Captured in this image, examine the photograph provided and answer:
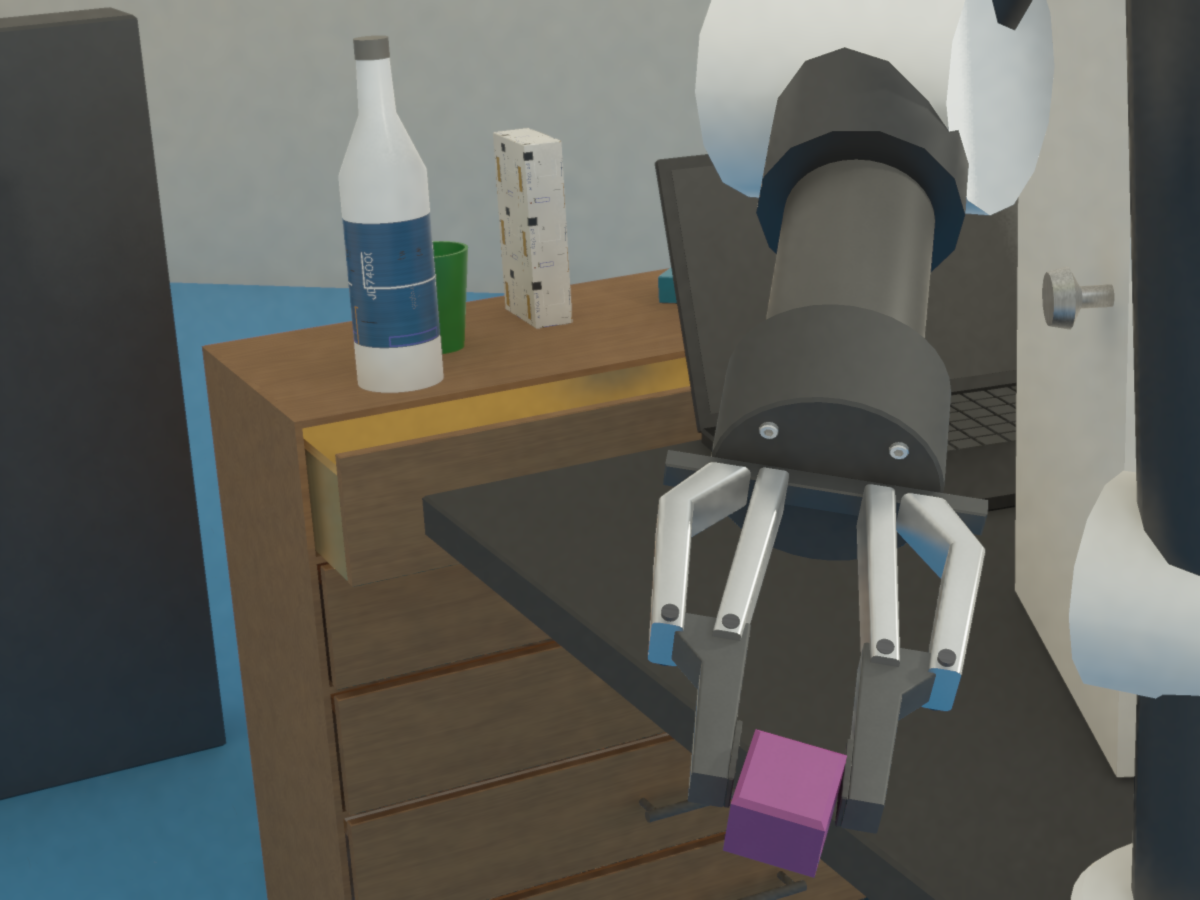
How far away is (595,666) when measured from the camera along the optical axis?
1170 millimetres

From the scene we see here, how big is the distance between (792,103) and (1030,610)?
0.56 m

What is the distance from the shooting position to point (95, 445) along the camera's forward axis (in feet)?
7.89

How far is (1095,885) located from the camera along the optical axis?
807mm

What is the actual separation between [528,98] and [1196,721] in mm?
3935

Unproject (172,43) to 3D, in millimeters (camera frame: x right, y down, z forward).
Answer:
(-988, -939, 4814)

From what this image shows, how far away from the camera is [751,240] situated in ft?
4.86

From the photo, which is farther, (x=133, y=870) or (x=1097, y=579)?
(x=133, y=870)

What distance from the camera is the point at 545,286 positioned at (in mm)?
1985

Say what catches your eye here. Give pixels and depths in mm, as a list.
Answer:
- cube (784, 803): 470 mm

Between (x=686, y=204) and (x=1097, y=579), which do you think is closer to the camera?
(x=1097, y=579)

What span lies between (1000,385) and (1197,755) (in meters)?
0.79

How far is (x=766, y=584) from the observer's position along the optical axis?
121.1 centimetres

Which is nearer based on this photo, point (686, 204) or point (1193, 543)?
point (1193, 543)

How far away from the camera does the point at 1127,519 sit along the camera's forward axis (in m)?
0.74

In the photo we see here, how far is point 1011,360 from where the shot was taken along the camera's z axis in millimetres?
1523

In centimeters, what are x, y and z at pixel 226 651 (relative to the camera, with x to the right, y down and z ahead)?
(-51.3, 27.7, 286.1)

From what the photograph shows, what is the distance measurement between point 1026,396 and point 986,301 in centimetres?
42.0
